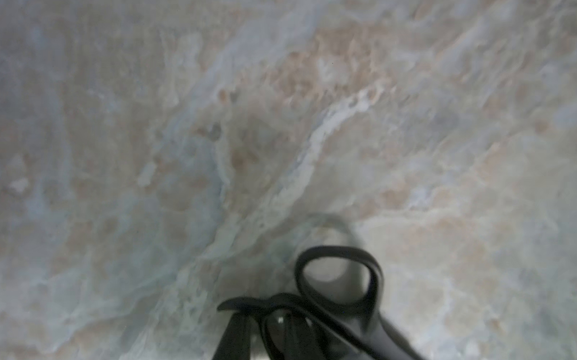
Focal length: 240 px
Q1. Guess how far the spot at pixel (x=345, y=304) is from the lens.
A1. 9.6cm.

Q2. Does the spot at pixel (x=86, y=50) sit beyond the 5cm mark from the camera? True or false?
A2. True.

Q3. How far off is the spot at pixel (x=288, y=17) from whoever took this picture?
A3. 9.4cm.

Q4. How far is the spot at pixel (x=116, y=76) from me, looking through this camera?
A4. 9.2cm.

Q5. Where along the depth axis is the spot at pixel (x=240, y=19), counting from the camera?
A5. 9.4cm.

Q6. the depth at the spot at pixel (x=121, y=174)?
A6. 9.2cm.

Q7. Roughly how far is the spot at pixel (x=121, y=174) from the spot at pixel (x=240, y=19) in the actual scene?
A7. 7.4cm.

